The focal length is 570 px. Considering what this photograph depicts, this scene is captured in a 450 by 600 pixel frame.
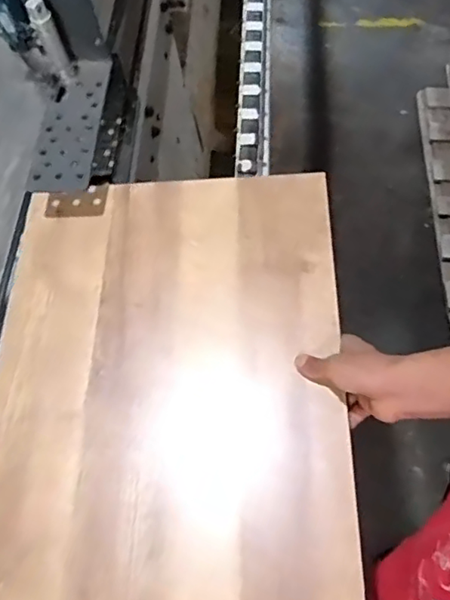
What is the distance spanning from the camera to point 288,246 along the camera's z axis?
687mm

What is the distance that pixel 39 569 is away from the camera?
572 mm

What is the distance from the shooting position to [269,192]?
2.360ft

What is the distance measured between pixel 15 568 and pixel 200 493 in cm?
18.2

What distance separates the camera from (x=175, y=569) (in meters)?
0.572

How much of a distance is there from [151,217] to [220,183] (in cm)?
10.0

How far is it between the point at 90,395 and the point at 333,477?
0.276 meters

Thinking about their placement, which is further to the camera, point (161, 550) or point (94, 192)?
point (94, 192)

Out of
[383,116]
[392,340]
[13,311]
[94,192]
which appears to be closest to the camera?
[13,311]

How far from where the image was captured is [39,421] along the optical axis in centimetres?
64.5

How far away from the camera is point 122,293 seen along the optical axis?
2.283 ft

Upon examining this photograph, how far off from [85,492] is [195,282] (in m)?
0.252

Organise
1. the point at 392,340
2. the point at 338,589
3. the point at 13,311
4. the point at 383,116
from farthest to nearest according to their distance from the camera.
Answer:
the point at 383,116 → the point at 392,340 → the point at 13,311 → the point at 338,589

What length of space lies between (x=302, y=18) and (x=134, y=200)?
176.5 centimetres

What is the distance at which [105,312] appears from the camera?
2.250 ft

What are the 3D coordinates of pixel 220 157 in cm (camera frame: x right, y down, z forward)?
(-1.3, -48.2, 185.6)

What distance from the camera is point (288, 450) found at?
61.0cm

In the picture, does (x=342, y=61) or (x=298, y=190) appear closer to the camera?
(x=298, y=190)

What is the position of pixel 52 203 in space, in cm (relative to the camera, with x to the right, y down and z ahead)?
(-22.9, -13.2, 76.5)

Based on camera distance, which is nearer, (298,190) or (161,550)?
(161,550)

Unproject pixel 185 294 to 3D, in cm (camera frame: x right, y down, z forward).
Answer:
(-4.6, -0.9, 68.5)

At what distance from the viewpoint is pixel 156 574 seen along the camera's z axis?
1.866ft

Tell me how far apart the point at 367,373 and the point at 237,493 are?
186 mm
